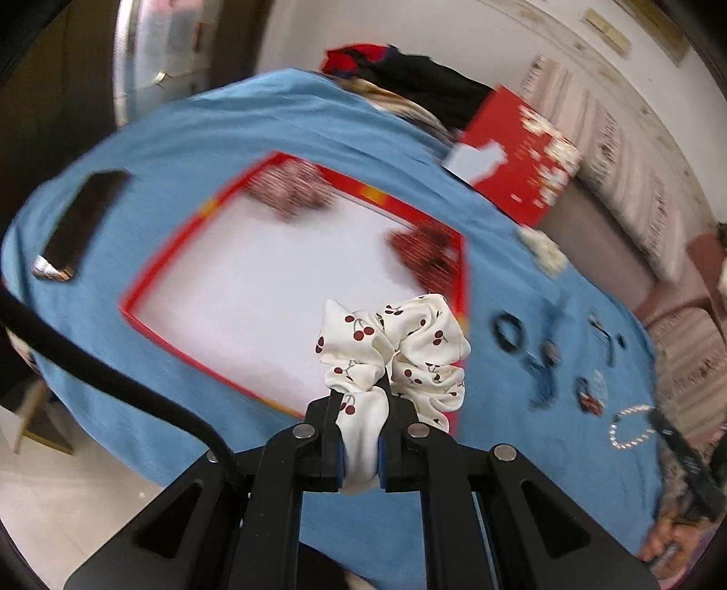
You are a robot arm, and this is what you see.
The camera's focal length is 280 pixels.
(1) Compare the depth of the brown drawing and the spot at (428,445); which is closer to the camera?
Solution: no brown drawing in this image
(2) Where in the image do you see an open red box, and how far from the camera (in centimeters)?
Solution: (291,281), 23.9 cm
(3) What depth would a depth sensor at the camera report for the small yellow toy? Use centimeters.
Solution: no small yellow toy in this image
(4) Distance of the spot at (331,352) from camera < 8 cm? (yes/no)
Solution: no
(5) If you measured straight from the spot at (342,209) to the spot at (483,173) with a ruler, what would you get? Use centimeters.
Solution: 34.9
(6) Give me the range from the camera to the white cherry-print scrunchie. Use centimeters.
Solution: 10.9
